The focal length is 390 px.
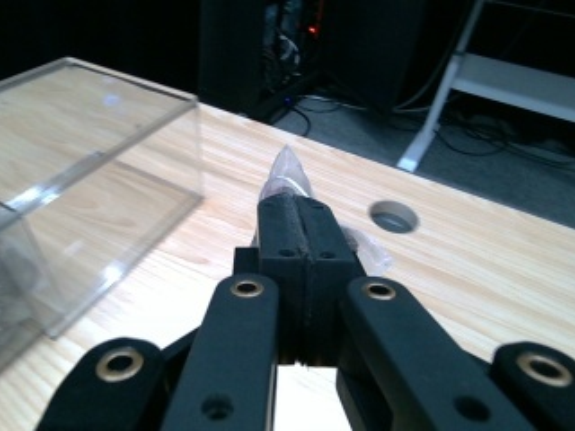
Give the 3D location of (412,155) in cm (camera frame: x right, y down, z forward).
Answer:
(51.8, -25.1, 167.4)

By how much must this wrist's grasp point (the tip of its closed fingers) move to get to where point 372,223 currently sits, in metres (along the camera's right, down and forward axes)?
(0.084, 0.000, 0.283)

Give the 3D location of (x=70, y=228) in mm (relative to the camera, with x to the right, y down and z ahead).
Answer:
(-141, 9, 243)

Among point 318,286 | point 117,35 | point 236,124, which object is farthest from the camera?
point 117,35

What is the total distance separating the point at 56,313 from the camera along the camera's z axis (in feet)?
0.848

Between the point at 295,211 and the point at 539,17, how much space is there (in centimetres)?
202.3

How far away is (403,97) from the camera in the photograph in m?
1.922

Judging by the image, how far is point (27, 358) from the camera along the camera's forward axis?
9.96 inches

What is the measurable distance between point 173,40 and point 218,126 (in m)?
1.150

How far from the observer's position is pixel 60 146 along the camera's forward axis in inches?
15.10

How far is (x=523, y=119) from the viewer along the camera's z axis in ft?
6.511

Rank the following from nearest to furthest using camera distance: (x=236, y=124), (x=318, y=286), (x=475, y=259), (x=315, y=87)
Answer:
(x=318, y=286)
(x=475, y=259)
(x=236, y=124)
(x=315, y=87)

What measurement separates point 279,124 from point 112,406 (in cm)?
182.1

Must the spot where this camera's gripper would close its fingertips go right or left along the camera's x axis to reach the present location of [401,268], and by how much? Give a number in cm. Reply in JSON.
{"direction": "right", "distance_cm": 10.1}

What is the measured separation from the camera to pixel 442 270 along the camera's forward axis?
36.0 centimetres

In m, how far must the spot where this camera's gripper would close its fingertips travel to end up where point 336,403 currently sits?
0.189

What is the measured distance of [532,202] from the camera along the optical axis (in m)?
1.601

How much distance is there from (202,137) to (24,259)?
0.294m

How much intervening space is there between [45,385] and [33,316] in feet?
0.148

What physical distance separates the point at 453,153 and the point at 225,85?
3.464 ft

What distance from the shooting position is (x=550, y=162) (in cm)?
184.1

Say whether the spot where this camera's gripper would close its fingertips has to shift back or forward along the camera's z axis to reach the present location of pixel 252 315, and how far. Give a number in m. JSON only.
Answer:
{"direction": "back", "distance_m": 0.045}

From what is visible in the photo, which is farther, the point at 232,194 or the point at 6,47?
the point at 6,47

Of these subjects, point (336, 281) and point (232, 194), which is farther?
point (232, 194)

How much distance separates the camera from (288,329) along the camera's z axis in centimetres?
8.6

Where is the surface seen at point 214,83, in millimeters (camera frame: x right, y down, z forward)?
(-297, -537, 1566)

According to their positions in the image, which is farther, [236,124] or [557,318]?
[236,124]
